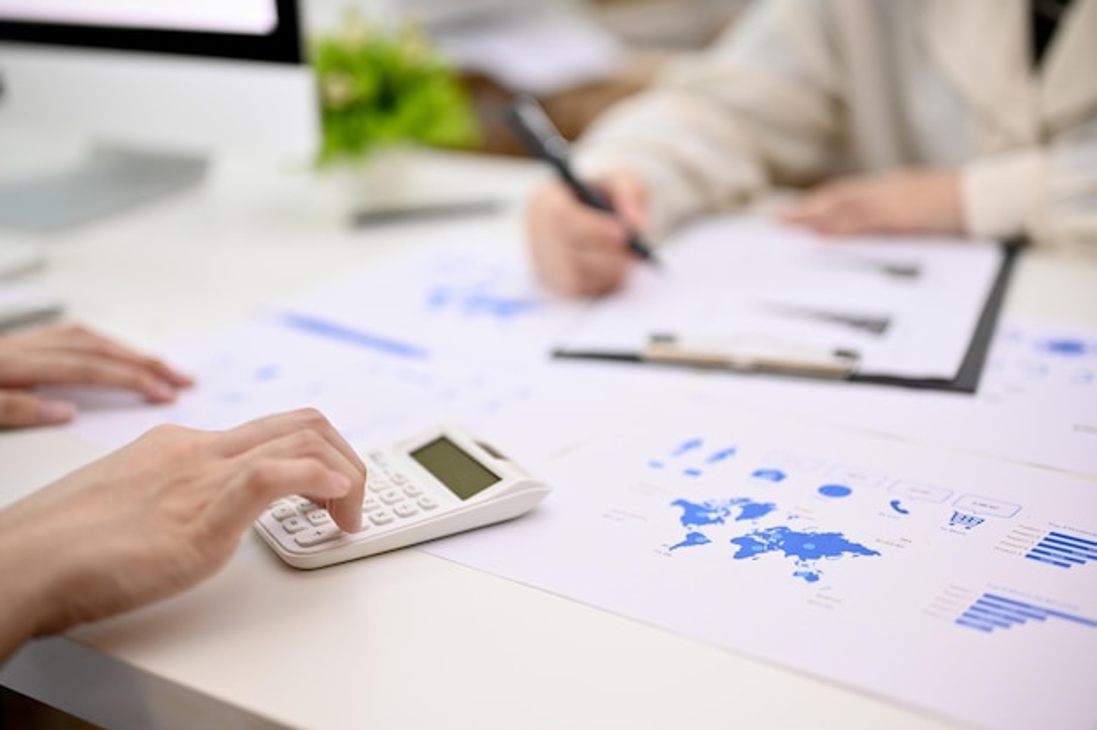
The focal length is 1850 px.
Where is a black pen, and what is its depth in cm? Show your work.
Pixel: (558, 158)
Edge pixels: (512, 104), (651, 263)
Apparent size = √((651 − 512)² + (263 − 104)²) = 211 px
Physical size ≈ 12.7 cm
Distance = focal length × physical size / apparent size = 1850 × 12.7 / 211 = 111.4 cm
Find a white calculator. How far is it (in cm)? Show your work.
Pixel: (409, 499)
Edge pixels: (268, 541), (521, 468)
Apparent size = √((521 − 268)² + (541 − 468)²) = 263 px
Physical size ≈ 11.5 cm
Distance = focal length × physical size / apparent size = 1850 × 11.5 / 263 = 80.9 cm
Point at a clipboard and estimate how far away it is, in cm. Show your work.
Pixel: (819, 357)
Edge pixels: (556, 357), (990, 336)
Apparent size = √((990 − 556)² + (357 − 336)²) = 435 px
Physical size ≈ 22.5 cm
Distance = focal length × physical size / apparent size = 1850 × 22.5 / 435 = 95.7 cm
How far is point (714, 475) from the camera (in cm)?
84.3
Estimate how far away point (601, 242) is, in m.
1.08
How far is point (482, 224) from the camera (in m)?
1.23
